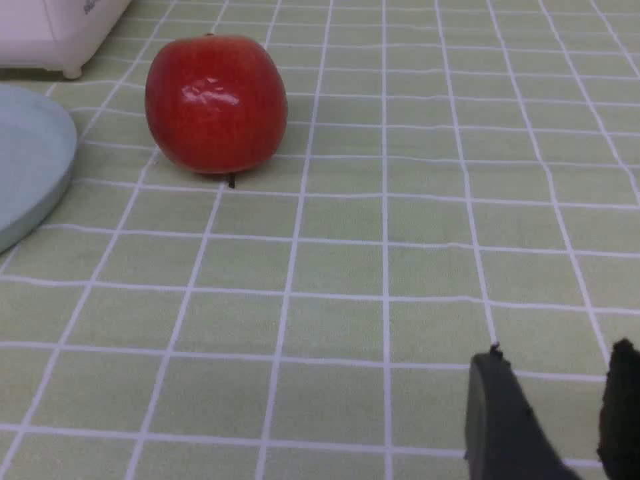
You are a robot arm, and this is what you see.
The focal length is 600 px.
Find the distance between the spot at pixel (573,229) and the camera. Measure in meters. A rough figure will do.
0.33 meters.
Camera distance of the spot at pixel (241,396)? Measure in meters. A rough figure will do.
0.25 meters.
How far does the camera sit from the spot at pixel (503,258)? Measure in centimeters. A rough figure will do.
31 centimeters.
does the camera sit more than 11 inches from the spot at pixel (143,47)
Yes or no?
Yes.
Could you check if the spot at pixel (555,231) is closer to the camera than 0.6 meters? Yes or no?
Yes.
